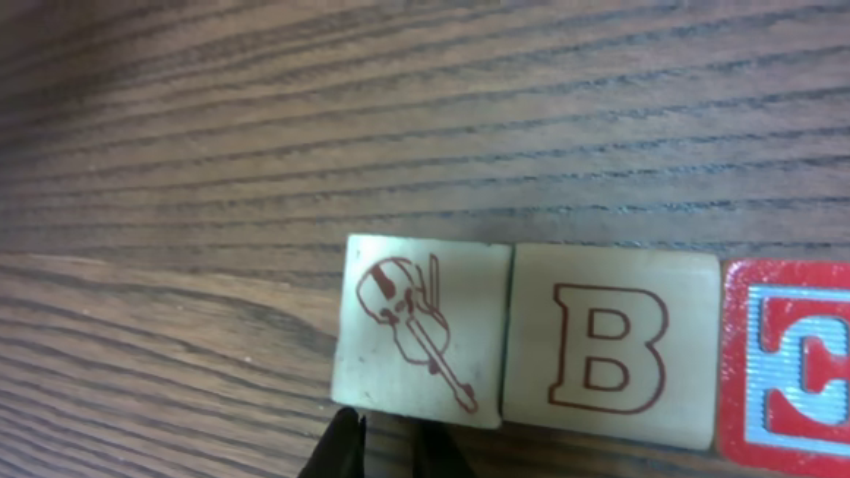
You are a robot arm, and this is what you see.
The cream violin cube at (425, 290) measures 2.9 centimetres across.
